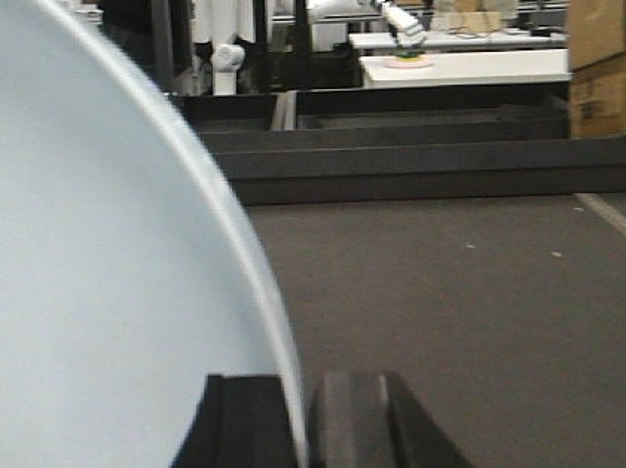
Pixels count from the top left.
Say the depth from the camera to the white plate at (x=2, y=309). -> 5.8 in
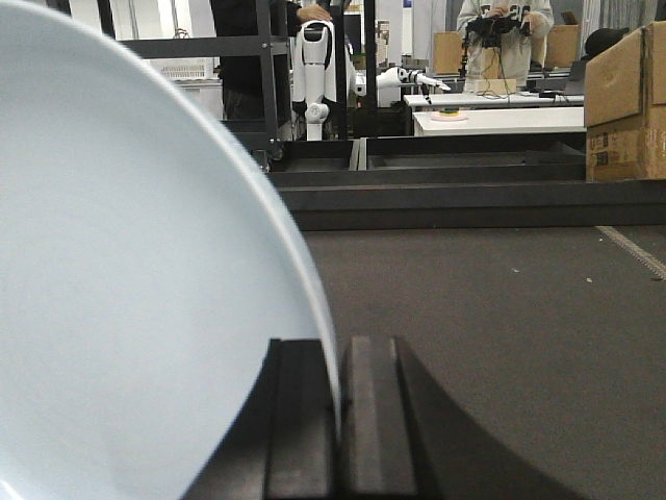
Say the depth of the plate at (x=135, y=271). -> 5.7 in
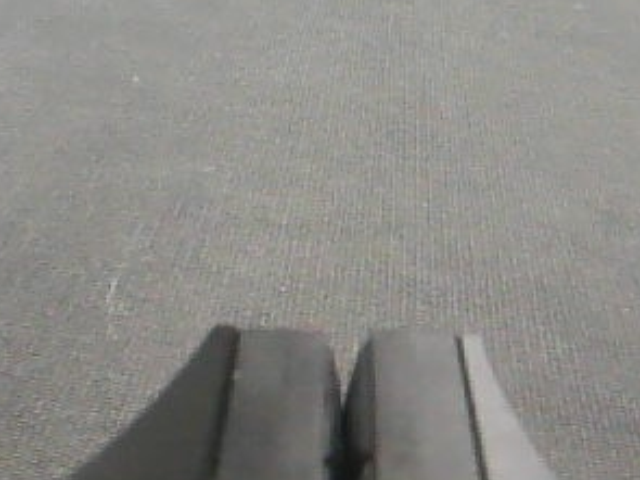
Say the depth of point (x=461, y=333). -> 15.6 in
